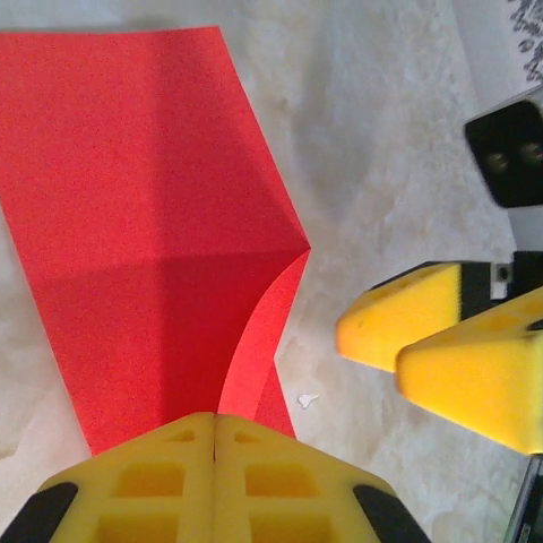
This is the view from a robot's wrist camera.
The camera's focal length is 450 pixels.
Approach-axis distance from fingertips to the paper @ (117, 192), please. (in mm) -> Around 87 millimetres.
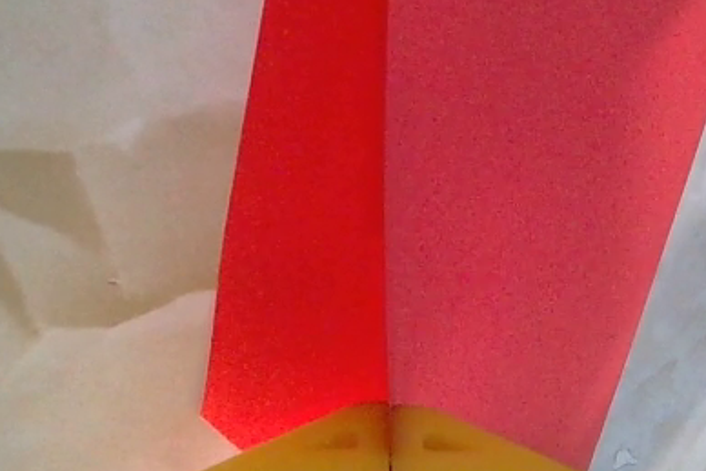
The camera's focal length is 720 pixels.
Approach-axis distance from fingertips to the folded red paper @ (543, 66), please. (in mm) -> Around 31 millimetres.
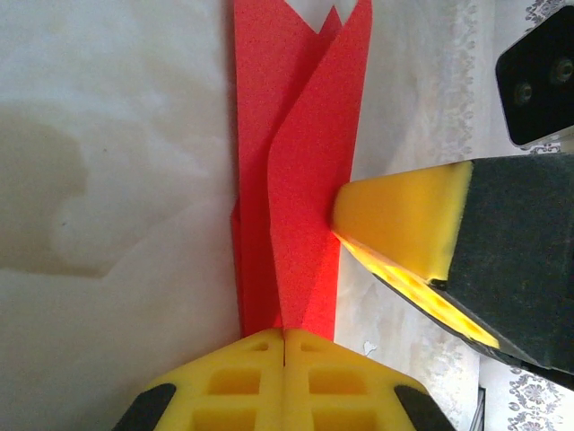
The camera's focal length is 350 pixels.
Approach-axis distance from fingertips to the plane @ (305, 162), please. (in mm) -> Around 34 millimetres.
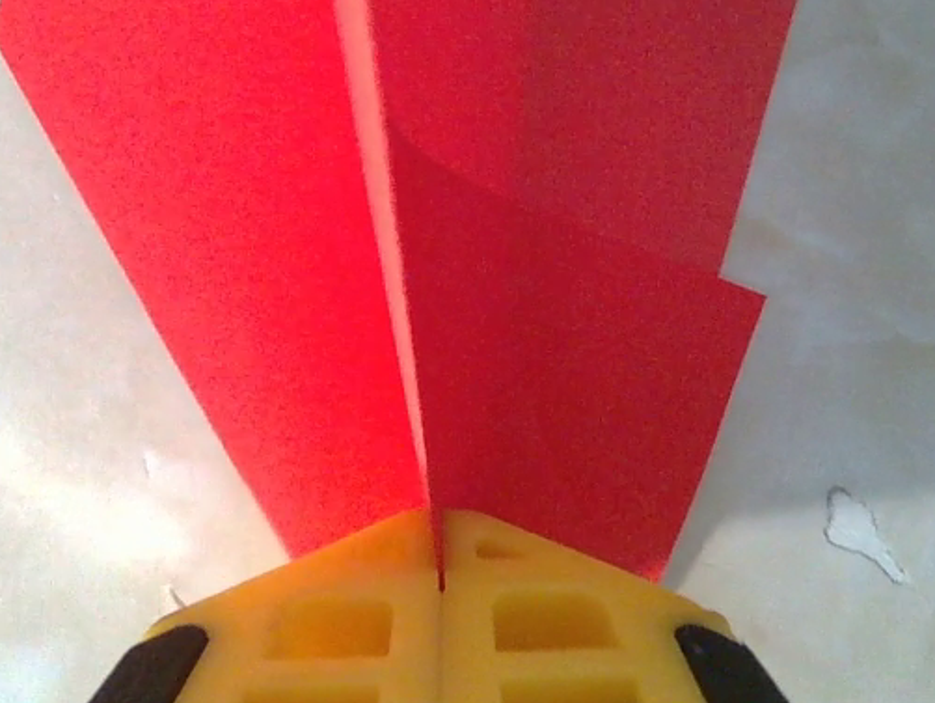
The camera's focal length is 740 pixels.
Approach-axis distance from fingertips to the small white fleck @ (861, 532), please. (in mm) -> Around 7 millimetres.
